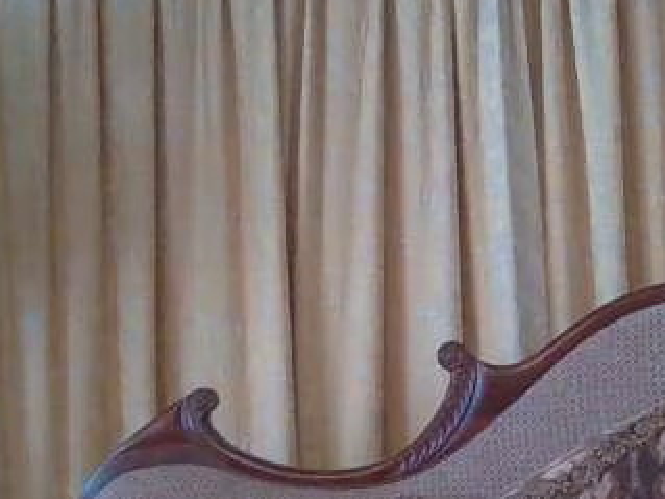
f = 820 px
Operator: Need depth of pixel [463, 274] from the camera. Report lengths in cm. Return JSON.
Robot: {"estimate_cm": 224.3}
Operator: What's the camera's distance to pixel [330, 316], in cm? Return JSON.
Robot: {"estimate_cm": 233.0}
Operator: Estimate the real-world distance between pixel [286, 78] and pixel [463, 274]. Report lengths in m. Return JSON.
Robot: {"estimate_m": 0.750}
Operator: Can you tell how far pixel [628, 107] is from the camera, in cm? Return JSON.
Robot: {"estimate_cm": 224.0}
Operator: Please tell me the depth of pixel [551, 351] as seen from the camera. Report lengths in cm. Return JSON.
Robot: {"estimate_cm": 169.2}
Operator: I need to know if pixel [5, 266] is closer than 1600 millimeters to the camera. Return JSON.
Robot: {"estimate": false}
